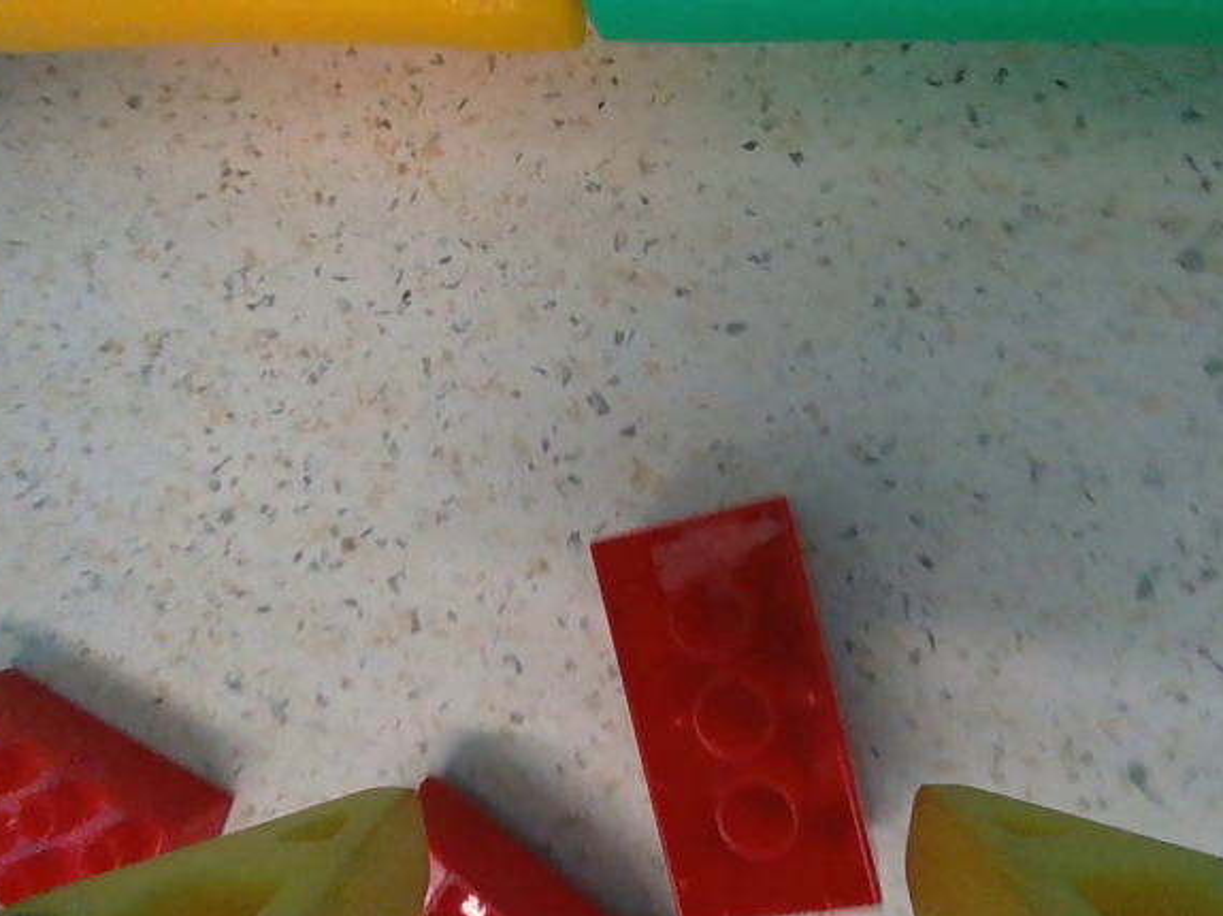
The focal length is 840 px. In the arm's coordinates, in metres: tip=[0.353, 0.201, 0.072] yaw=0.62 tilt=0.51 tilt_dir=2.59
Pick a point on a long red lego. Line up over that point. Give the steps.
Long red lego: pixel (727, 682)
Going straight down, the gripper lands at: (716, 743)
Error right in the picture ≈ 0.001 m
Error up in the picture ≈ 0.009 m
Picture right, in the arm's axes = (cos(yaw), sin(yaw)) = (cos(0.62), sin(0.62)) = (0.814, 0.581)
Picture up, in the arm's axes = (-sin(yaw), cos(yaw)) = (-0.581, 0.814)
Move = error right × picture right + error up × picture up = 0.001 × (0.814, 0.581) + 0.009 × (-0.581, 0.814) = (-0.004, 0.008) m
Goal = tip + move = (0.353, 0.201) + (-0.004, 0.008) = (0.349, 0.209) m
Distance to move = √((-0.004)² + 0.008²) = 0.009 m
Already lined up (within 0.02 m)? 0.009 < 0.02, so yes
